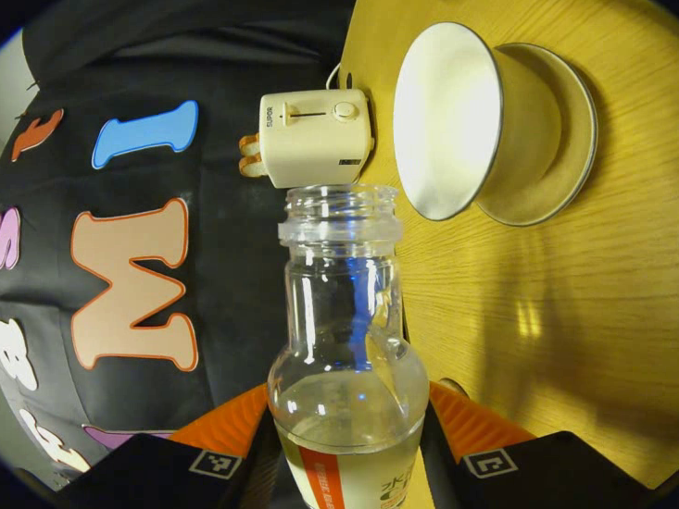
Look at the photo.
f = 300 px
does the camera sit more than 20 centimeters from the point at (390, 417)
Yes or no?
No
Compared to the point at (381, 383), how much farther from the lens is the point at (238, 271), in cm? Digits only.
42.2
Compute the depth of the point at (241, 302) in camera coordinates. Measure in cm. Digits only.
50.6
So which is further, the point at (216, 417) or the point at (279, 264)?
point at (279, 264)
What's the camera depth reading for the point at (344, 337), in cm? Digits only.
9.1
